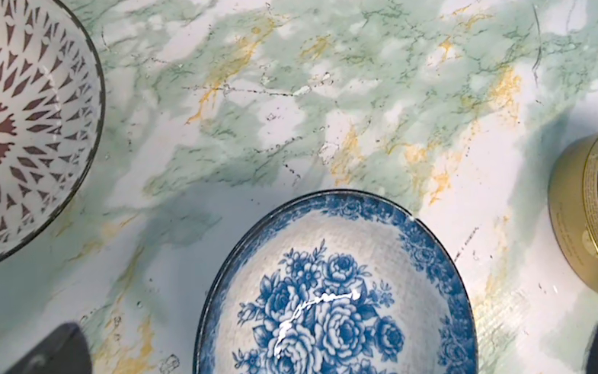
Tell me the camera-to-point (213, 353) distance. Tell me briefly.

Around 22.6 cm.

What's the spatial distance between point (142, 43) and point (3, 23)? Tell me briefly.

My estimate is 6.8 cm.

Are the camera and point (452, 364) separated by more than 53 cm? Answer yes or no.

No

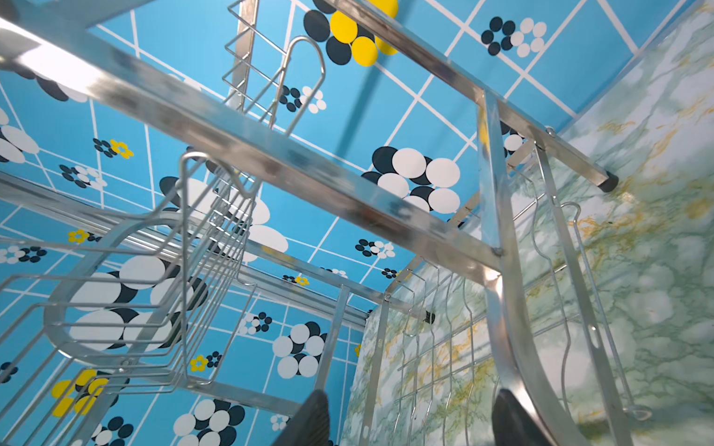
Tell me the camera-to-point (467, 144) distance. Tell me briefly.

Around 44.9 cm.

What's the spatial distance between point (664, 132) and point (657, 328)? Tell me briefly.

My estimate is 15.4 cm.

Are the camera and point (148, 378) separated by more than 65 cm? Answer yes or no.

No

